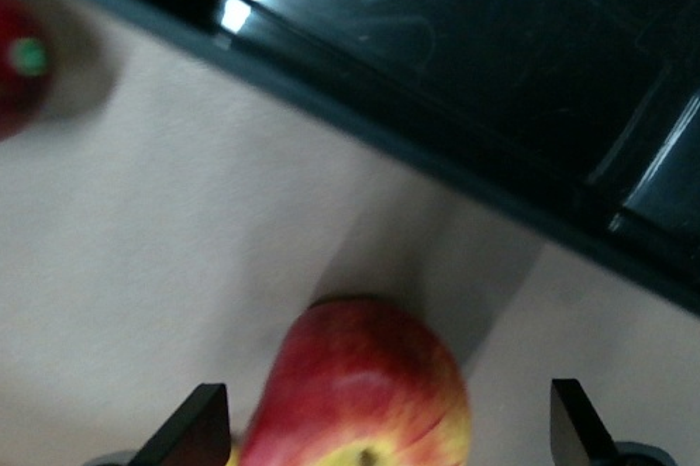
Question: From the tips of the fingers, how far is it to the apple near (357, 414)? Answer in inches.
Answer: 0.9 inches

